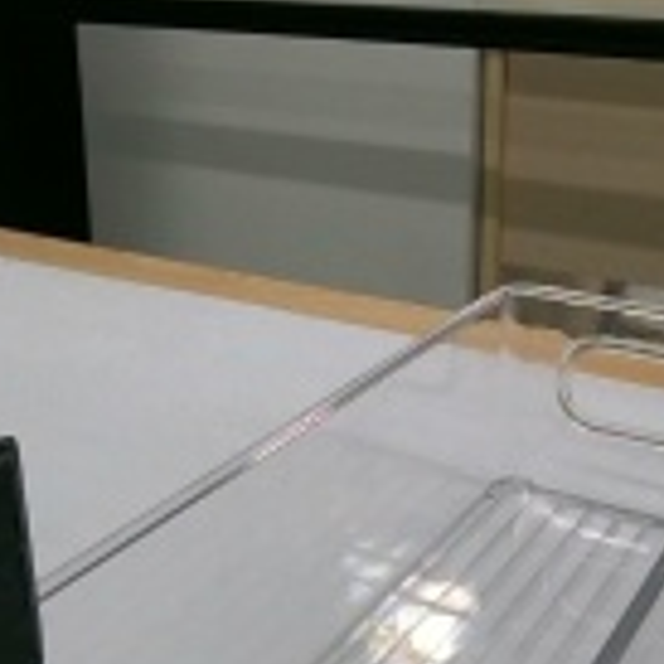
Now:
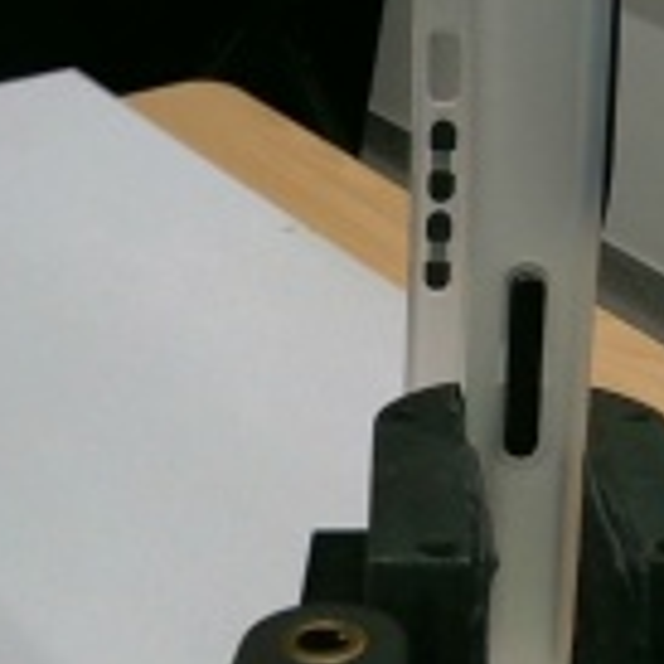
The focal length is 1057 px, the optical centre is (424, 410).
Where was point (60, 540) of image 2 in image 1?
out of view
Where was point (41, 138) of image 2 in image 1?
out of view
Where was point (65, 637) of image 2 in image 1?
out of view
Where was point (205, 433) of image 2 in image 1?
out of view
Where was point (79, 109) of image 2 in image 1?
out of view
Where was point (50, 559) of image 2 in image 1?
out of view
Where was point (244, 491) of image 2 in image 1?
out of view
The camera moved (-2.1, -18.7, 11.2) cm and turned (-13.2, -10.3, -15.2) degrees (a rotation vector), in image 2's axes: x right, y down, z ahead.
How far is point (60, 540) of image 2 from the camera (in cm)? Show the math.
Match in image 1: out of view, so can't triangulate
Estimated depth ≈ 32.4 cm
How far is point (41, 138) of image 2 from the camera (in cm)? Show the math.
Match in image 1: out of view, so can't triangulate
Estimated depth ≈ 52.0 cm
